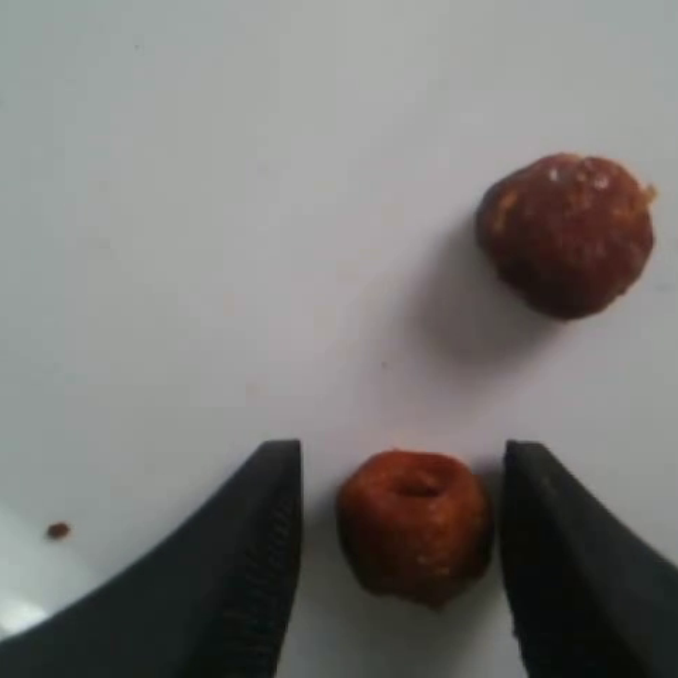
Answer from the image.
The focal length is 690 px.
> With the gripper opened to 60 millimeters, will the reddish-brown date fit between the fingers?
yes
> Camera-to-reddish-brown date range?
It's roughly 108 millimeters from the lens.
> How far off is the reddish-brown date at (417, 527) from the white tray at (165, 212)?
Somewhere around 71 millimeters.
